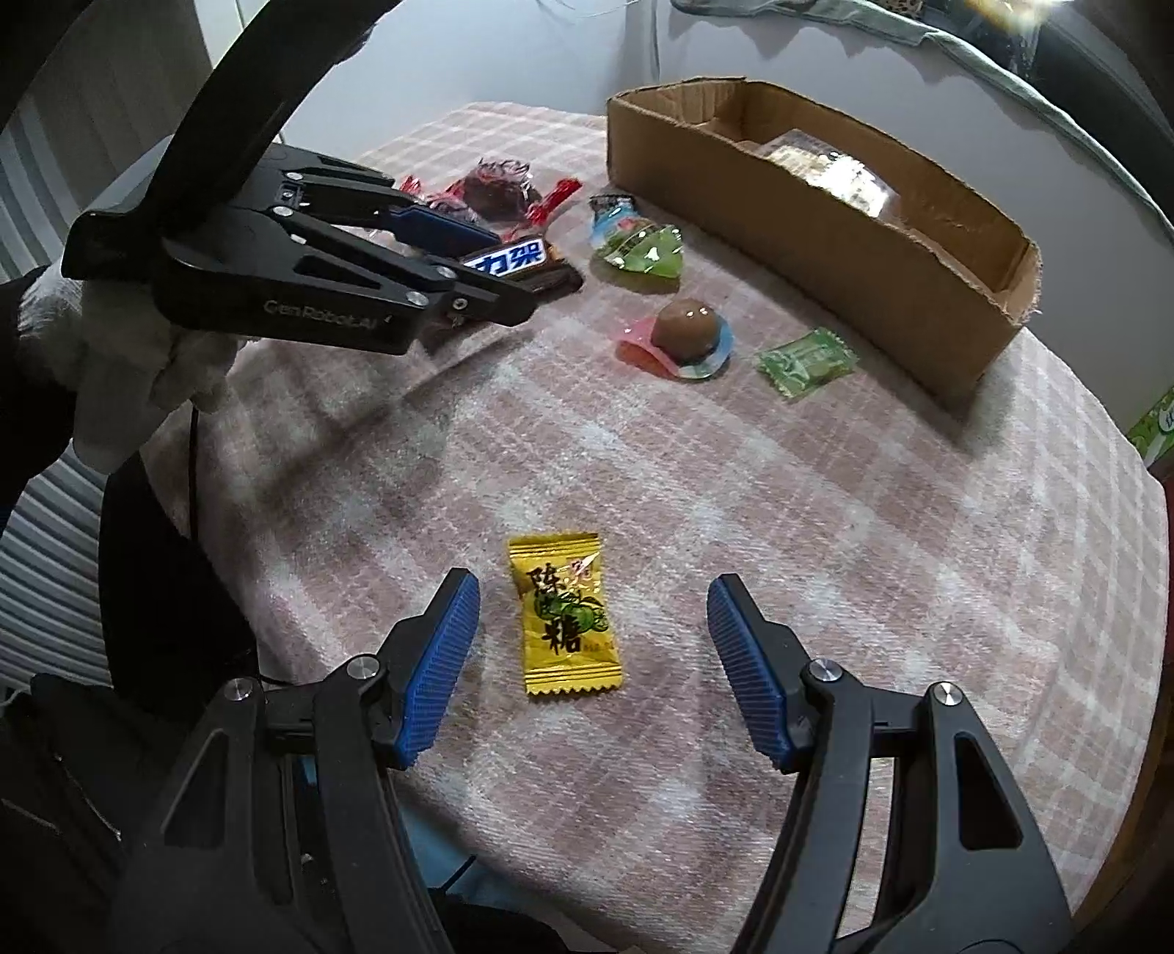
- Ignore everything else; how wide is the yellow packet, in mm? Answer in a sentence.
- The width across the yellow packet works out to 24 mm.
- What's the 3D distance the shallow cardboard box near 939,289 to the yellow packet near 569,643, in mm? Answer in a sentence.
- distance from the shallow cardboard box near 939,289 to the yellow packet near 569,643 is roughly 194 mm
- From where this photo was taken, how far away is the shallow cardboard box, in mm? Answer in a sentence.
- From the lens, the shallow cardboard box is about 134 mm away.
